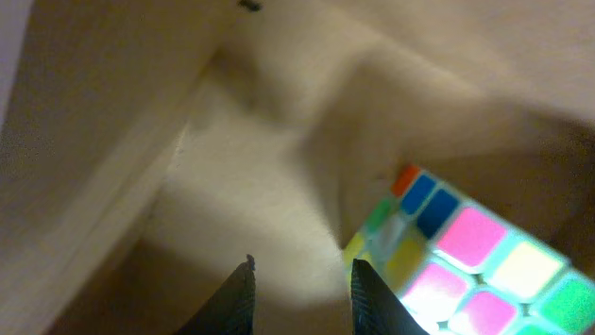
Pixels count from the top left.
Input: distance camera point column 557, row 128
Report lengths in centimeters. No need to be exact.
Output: 14 cm
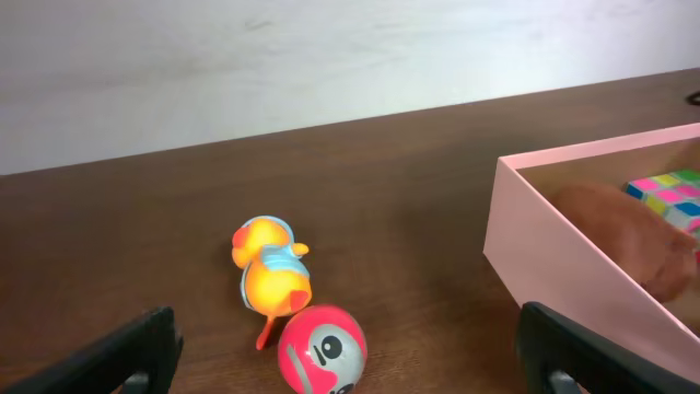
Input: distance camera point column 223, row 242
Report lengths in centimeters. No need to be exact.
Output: 38 cm
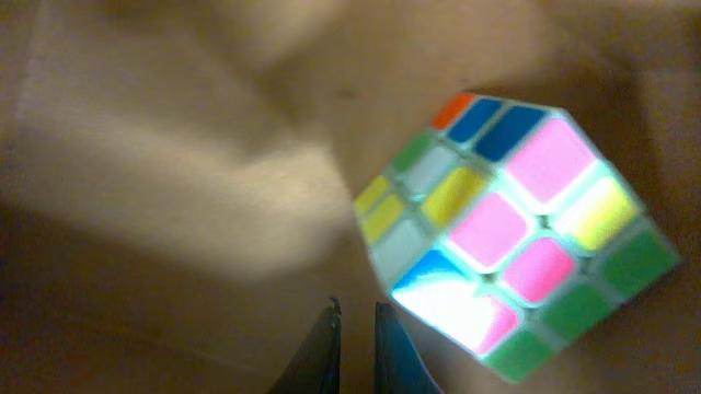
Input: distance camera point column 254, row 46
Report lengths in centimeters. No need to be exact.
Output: 11 cm
